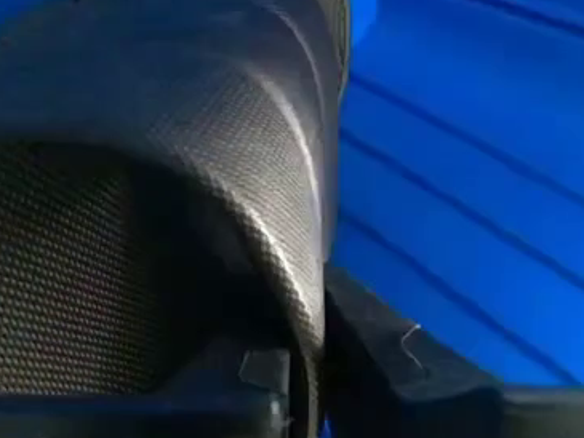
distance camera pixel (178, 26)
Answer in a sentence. Looking through the camera, pixel (178, 26) is about 101 millimeters away.
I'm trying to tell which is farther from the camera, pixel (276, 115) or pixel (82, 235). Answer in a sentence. Of the pair pixel (276, 115) and pixel (82, 235), the one farther out is pixel (82, 235).
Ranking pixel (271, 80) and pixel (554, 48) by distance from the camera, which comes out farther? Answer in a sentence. From the camera's viewpoint, the farther of pixel (271, 80) and pixel (554, 48) is pixel (554, 48).
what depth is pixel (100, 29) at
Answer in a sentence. From where the picture was taken, pixel (100, 29) is about 99 millimeters away.
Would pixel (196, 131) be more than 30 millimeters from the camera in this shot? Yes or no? yes
